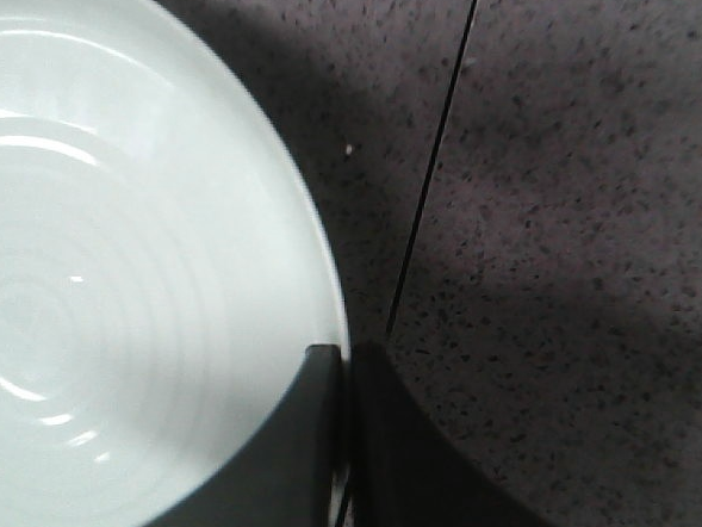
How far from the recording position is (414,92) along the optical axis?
0.166 m

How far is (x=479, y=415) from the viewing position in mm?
171

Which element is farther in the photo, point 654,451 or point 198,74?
point 654,451

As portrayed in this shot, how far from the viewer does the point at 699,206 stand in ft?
0.544

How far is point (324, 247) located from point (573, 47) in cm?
9.6

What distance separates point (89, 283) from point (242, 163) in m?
0.054

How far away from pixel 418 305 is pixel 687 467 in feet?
0.286

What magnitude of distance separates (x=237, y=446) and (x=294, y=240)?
5.4cm

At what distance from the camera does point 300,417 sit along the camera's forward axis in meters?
0.088

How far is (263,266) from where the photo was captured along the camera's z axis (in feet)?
0.484

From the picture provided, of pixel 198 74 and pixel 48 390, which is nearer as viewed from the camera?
pixel 198 74

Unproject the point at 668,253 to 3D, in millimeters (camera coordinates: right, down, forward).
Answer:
(89, -3, 167)

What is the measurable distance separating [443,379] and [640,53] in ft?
0.351

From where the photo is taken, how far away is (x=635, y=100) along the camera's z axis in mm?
165

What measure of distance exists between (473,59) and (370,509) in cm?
12.9

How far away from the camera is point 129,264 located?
0.156 meters

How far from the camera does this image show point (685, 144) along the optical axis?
165mm

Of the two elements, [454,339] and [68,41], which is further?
[454,339]

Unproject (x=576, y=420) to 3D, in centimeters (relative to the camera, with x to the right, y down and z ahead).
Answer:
(6.4, 4.4, 17.0)

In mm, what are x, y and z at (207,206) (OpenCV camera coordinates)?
(-36, -14, 149)

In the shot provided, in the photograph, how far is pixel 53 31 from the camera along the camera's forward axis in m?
0.146
